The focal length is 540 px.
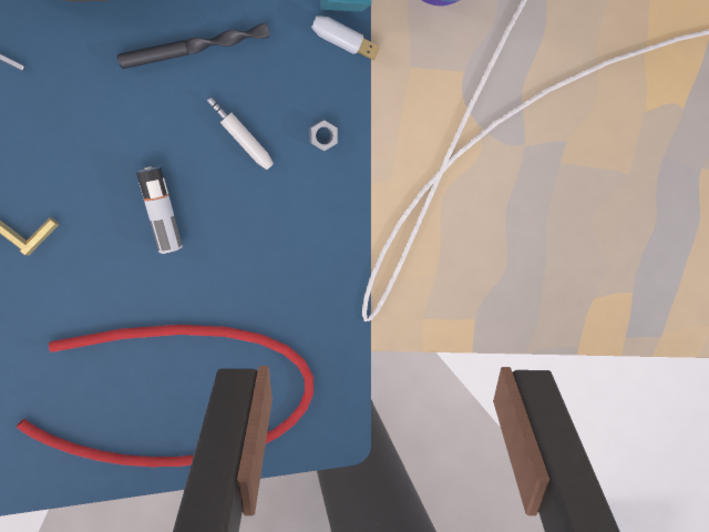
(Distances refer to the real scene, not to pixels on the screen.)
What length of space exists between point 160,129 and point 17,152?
0.08m

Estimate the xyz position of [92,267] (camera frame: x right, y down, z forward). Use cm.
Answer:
(-16.2, 0.1, 33.5)

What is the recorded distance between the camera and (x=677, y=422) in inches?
61.10

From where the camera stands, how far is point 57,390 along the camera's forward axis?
350mm

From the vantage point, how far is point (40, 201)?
0.32 m

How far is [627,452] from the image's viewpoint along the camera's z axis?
5.057ft

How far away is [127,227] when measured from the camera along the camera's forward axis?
1.092ft

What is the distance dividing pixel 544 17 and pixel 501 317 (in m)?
0.21

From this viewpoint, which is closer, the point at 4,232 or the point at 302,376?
the point at 4,232

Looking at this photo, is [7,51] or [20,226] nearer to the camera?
[7,51]

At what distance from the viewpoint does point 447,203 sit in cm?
37.4

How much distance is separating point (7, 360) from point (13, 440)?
56mm

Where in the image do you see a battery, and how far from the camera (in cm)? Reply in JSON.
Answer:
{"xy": [160, 208], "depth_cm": 32.0}

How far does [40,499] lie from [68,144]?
0.784ft

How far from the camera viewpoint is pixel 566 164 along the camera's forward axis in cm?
38.6

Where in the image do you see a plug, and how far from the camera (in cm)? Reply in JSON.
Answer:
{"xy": [243, 136], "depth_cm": 32.5}

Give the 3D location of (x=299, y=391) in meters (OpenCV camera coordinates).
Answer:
(-0.039, 0.090, 0.388)

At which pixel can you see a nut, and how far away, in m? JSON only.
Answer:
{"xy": [331, 140], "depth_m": 0.338}

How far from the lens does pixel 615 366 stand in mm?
1449

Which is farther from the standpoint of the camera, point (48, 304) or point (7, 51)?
point (48, 304)
